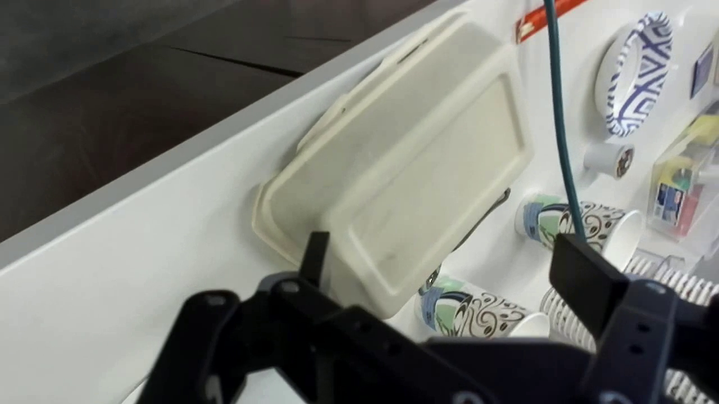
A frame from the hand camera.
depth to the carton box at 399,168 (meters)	0.26
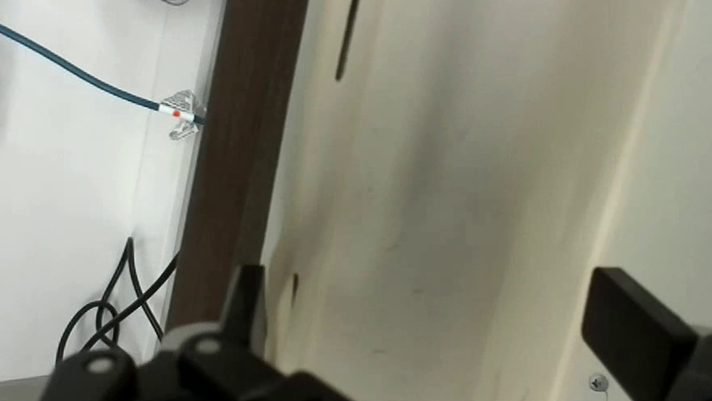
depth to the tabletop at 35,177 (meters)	0.78
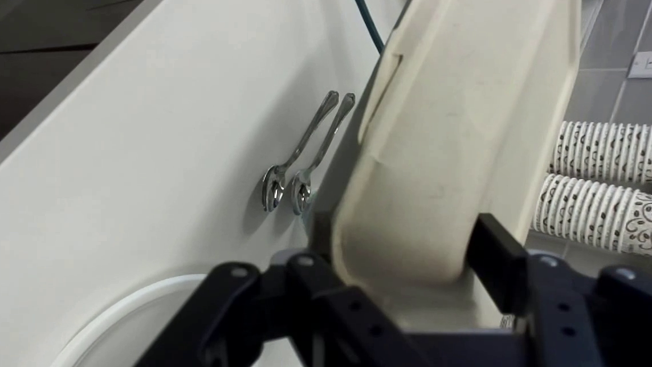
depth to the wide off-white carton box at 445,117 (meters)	0.16
